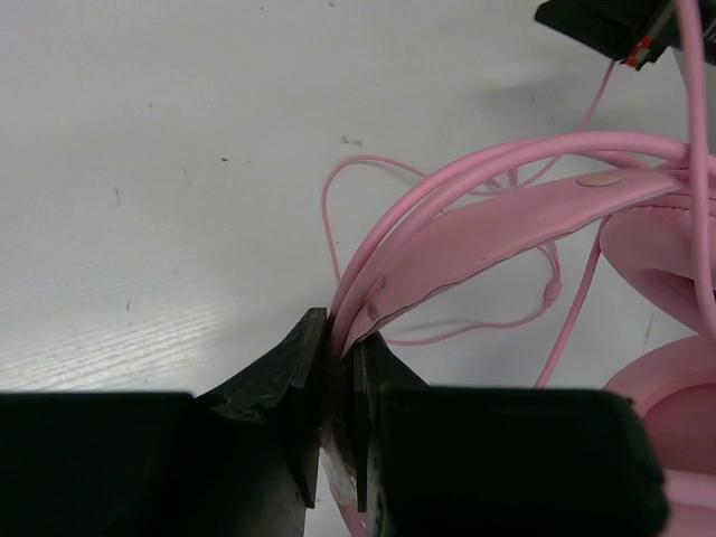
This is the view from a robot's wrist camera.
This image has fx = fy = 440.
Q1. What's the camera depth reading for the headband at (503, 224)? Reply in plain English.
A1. Somewhere near 11.8 centimeters.

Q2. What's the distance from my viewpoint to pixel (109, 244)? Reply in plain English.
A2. It's about 39.5 centimeters away.

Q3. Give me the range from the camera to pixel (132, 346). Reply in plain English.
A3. About 38.9 centimeters.

